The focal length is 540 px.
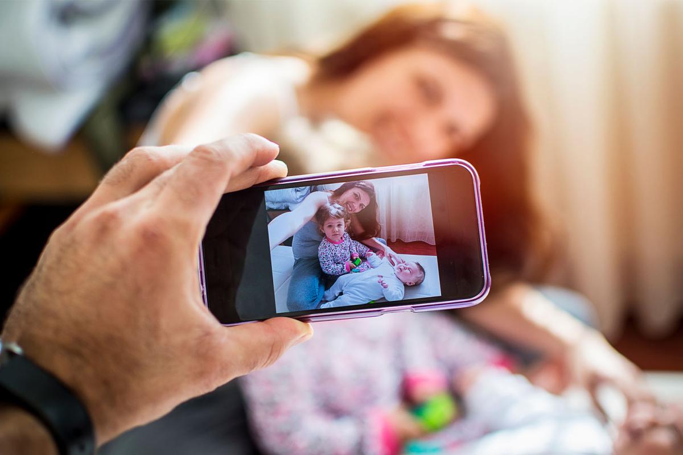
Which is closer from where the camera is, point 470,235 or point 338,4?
point 470,235

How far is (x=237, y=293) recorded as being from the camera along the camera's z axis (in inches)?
16.3

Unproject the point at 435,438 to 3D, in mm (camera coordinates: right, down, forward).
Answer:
(141, 315, 801)

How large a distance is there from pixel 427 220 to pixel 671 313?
47.3 inches

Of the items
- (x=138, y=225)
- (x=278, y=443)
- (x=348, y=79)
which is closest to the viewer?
(x=138, y=225)

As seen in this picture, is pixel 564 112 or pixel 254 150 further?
pixel 564 112

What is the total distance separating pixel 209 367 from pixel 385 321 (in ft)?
1.74

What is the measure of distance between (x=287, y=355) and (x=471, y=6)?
2.07 ft

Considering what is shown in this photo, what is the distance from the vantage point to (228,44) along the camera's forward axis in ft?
3.78

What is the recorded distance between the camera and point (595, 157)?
1.18m

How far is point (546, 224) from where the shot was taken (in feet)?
3.55

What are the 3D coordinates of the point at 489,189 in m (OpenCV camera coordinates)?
(0.25, -0.06, 0.89)

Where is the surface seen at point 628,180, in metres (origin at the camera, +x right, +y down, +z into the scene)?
(0.66, -0.11, 1.24)

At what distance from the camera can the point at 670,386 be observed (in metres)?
0.90

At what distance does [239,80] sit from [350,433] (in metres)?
0.54

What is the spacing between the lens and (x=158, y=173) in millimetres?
406

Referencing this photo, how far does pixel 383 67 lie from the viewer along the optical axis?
832mm

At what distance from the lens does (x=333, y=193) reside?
1.30ft

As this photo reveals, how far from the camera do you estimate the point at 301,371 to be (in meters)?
0.75

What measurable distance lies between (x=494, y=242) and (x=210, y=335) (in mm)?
491

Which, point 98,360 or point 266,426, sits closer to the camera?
point 98,360

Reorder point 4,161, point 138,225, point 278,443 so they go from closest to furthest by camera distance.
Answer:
point 138,225, point 278,443, point 4,161

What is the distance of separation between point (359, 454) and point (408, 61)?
576mm
